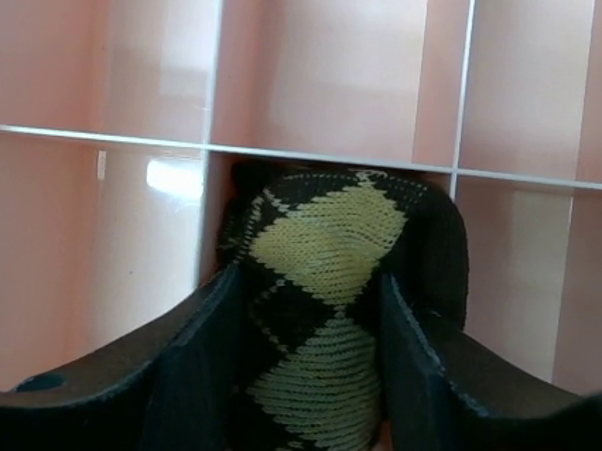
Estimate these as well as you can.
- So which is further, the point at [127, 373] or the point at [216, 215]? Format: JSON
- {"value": "point at [216, 215]"}
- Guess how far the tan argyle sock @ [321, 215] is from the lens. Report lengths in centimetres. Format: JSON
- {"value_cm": 13.1}
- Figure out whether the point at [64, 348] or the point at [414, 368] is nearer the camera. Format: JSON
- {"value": "point at [414, 368]"}
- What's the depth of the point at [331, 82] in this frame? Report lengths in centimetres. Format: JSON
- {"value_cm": 19.2}
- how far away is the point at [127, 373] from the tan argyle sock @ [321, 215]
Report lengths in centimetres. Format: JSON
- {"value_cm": 6.4}
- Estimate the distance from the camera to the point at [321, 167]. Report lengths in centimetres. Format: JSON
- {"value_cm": 14.4}
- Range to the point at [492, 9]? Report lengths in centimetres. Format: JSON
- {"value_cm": 18.8}
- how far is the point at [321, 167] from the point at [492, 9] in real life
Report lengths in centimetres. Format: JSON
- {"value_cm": 9.7}
